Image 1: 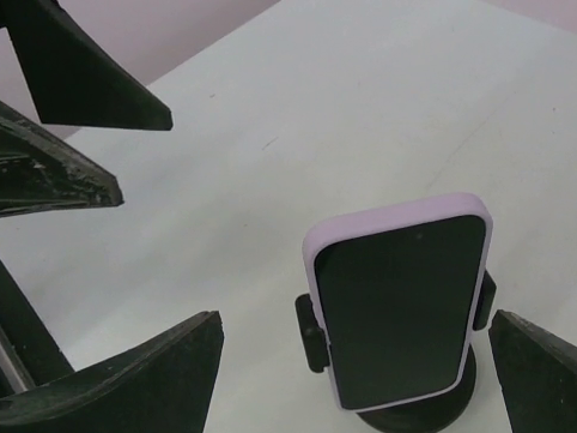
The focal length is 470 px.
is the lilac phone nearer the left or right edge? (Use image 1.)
right
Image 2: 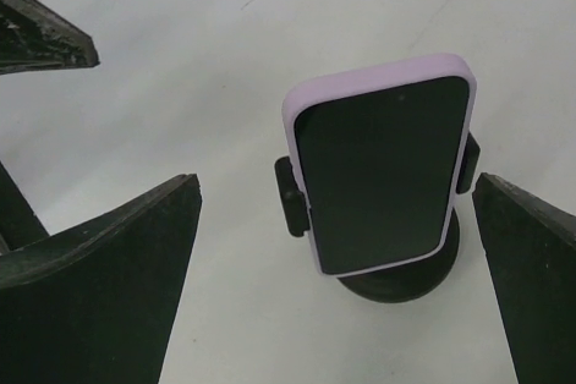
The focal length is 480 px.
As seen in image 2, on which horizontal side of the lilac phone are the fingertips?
left
